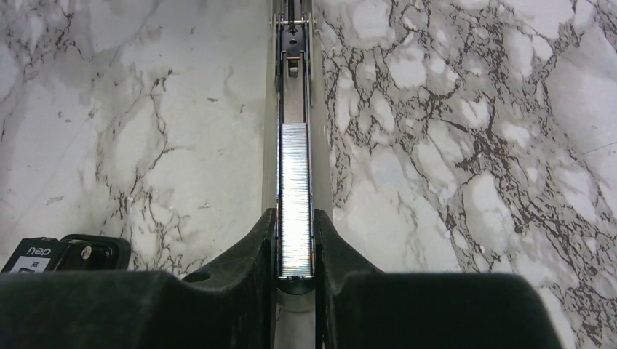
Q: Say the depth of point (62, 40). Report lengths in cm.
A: 20.9 cm
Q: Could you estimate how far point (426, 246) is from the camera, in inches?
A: 6.1 in
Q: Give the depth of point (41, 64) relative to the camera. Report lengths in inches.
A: 8.0 in
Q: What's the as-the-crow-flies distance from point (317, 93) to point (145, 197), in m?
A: 0.113 m
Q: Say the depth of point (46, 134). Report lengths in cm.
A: 18.8 cm
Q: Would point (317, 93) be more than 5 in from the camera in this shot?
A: Yes
